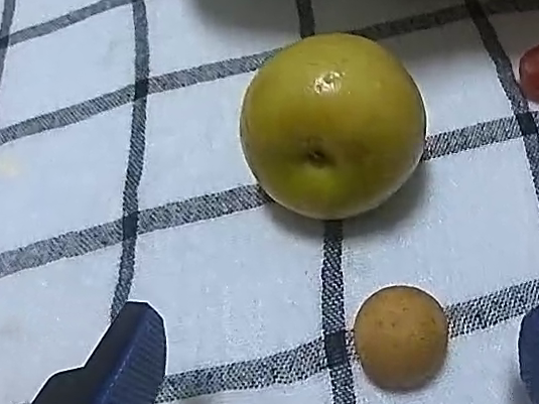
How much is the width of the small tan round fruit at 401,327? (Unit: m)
It measures about 0.021m.
